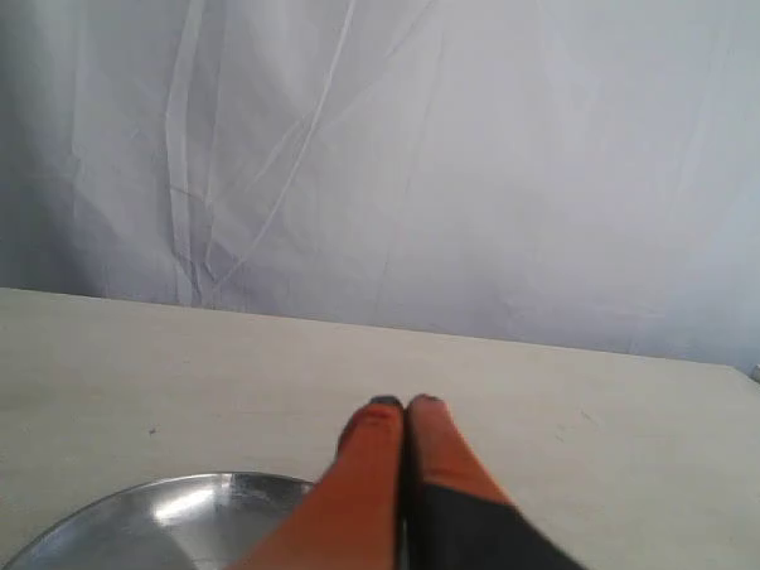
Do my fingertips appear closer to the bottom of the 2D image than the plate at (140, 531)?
No.

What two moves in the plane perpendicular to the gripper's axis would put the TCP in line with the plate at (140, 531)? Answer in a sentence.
Aligning the claw with the plate at (140, 531) in the gripper's own frame takes 13.3 centimeters left and 16.0 centimeters down.

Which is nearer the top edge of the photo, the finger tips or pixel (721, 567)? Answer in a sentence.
The finger tips are closer to the top edge than pixel (721, 567).

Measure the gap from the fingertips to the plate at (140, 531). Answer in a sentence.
The straight-line distance between the gripper tips and the plate at (140, 531) is 25.6 centimeters.

